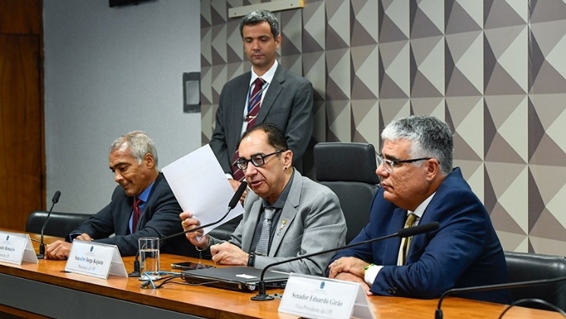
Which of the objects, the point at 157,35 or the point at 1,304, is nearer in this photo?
the point at 1,304

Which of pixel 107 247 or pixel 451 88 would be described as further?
pixel 451 88

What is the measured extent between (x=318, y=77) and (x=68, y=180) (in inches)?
124

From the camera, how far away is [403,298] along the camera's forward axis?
231 cm

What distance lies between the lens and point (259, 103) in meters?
4.59

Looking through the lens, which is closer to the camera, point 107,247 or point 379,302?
point 379,302

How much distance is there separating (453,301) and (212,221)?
44.7 inches

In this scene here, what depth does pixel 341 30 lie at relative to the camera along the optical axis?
455cm

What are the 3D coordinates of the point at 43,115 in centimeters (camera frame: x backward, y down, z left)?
(-717, -40, 213)

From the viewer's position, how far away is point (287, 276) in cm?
248

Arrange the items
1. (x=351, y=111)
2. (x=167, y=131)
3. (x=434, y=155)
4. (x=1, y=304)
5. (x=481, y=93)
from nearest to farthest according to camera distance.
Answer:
1. (x=434, y=155)
2. (x=1, y=304)
3. (x=481, y=93)
4. (x=351, y=111)
5. (x=167, y=131)

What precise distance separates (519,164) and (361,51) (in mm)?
1168

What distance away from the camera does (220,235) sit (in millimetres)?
3547

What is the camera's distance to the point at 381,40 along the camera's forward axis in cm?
432

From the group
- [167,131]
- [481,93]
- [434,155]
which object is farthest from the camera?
[167,131]

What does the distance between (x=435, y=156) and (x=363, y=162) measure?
974 millimetres

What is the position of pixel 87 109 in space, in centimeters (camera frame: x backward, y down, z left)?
(-675, -42, 164)

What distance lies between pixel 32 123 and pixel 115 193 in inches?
135

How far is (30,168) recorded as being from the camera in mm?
7105

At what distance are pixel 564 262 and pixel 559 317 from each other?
343mm

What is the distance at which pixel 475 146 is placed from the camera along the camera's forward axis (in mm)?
3877

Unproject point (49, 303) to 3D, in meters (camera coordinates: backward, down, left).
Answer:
(-2.77, 0.50, 0.81)

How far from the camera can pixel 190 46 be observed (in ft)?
18.5
